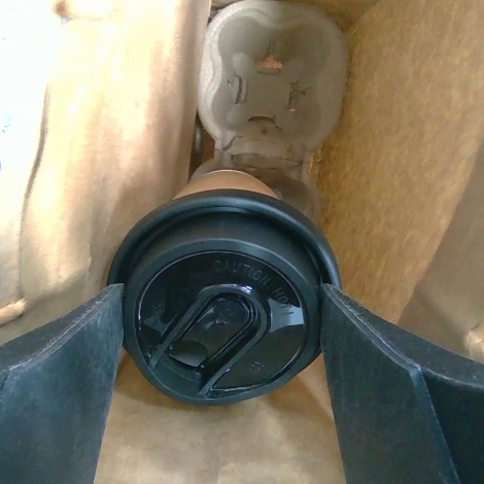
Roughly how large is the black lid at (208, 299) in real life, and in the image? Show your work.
Physical size ≈ 7.6 cm
Edge pixels: (123, 321), (336, 267)
Apparent size = sqrt((336 - 123)^2 + (321 - 267)^2) = 220 px
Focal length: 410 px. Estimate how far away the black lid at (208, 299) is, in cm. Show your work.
Distance = focal length * physical size / apparent size = 410 * 7.6 / 220 = 14.2 cm
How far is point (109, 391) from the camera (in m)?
0.123
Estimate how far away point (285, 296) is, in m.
0.136
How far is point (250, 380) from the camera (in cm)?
14.9
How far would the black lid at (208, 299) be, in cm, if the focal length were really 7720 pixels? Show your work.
Distance = focal length * physical size / apparent size = 7720 * 7.6 / 220 = 266.7 cm
